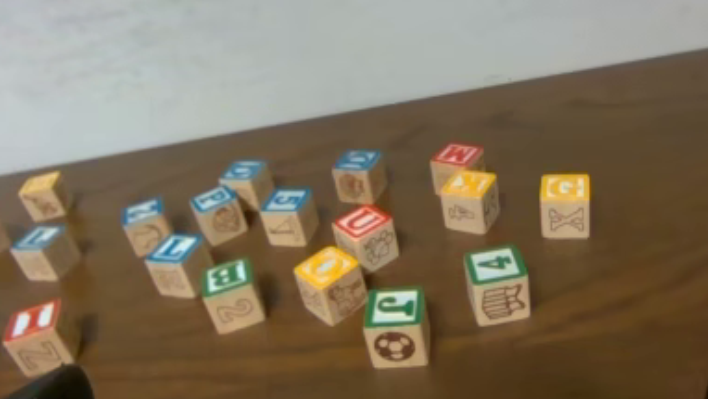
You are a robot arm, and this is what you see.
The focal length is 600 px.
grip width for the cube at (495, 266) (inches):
1.3
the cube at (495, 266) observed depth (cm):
33.1
